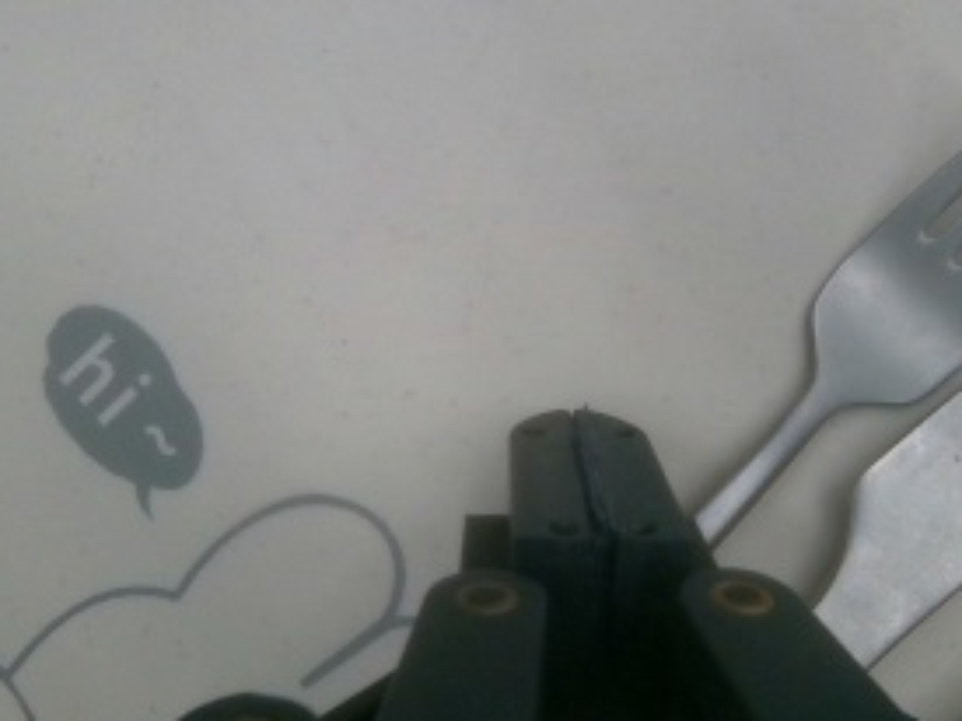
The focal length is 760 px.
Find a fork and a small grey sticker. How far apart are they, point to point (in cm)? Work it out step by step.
Fork: pixel (914, 306), depth ≈ 11.7 cm
Small grey sticker: pixel (124, 411), depth ≈ 11.6 cm
Difference in the image plane ≈ 12.3 cm
Depth difference = 11.7 - 11.6 = 0.1 cm
Straight-line distance = √(difference in the image plane² + depth difference²) = √(12.3² + 0.1²) = 12.3 cm
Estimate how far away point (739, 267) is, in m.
0.118
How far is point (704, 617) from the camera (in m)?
0.067
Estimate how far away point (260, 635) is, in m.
0.113
